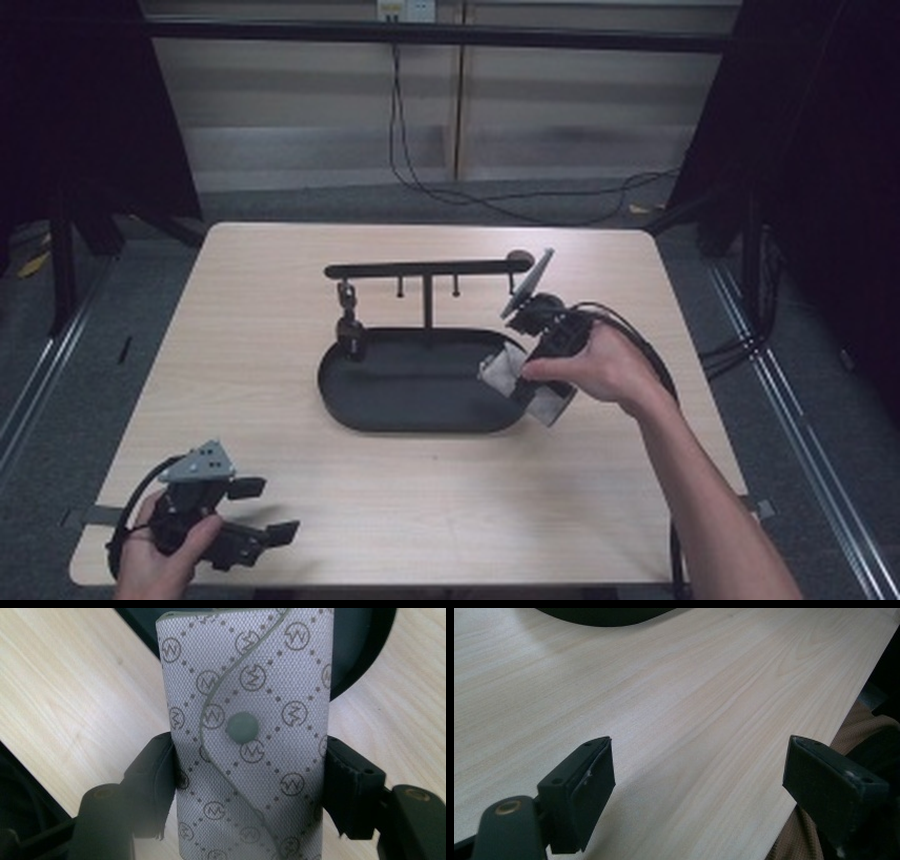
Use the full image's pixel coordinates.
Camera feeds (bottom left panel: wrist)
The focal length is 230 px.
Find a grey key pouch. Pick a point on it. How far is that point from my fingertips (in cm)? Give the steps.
Where the fingertips would meet: at (241, 747), depth ≈ 11.2 cm
Grey key pouch: at (247, 734), depth ≈ 7.2 cm
Ahead = object depth - fingertip depth = 7.2 - 11.2 = -4.0 cm
Right of the fingertips ≈ -0.1 cm
Down from the fingertips ≈ -0.6 cm
Distance = √(ahead² + right² + down²) = √((-4.0)² + (-0.1)² + (-0.6)²) = 4.0 cm
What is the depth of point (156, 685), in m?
0.194
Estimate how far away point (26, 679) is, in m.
0.213
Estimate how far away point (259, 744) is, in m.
0.073
